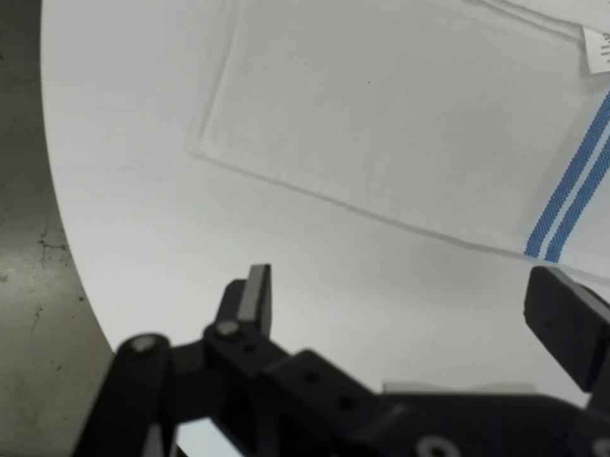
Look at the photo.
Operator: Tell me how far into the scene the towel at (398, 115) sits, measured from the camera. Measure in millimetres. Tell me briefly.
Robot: 308 millimeters from the camera.
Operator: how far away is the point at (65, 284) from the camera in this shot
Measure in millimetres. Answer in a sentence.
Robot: That's 1240 millimeters.
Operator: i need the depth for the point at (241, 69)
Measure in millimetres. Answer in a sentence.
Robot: The depth is 309 millimeters.
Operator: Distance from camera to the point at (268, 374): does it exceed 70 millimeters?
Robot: Yes.
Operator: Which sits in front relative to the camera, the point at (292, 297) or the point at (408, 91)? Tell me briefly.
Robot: Should be the point at (408, 91).
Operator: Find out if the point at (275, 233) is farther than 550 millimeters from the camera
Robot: No.
